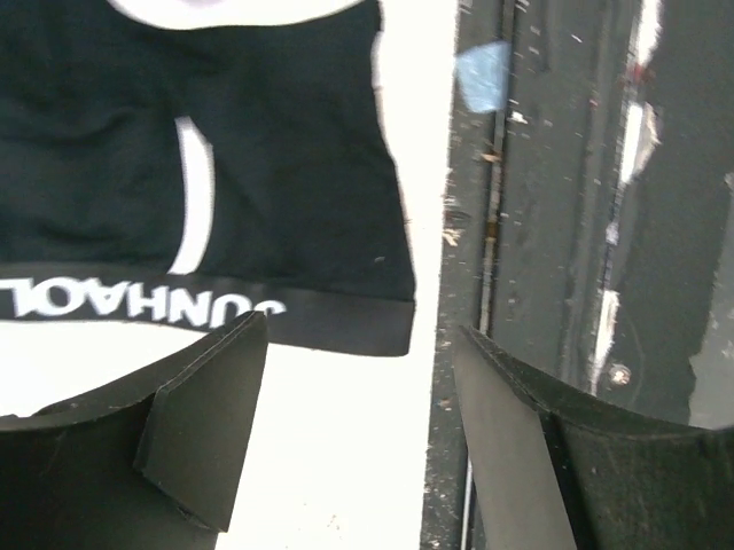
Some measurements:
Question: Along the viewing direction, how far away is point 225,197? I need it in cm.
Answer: 22.4cm

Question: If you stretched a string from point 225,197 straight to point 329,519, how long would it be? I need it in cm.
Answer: 19.7cm

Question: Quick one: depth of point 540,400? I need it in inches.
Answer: 3.2in

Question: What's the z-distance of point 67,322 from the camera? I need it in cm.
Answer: 23.7cm

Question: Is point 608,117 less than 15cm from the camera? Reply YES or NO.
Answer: NO

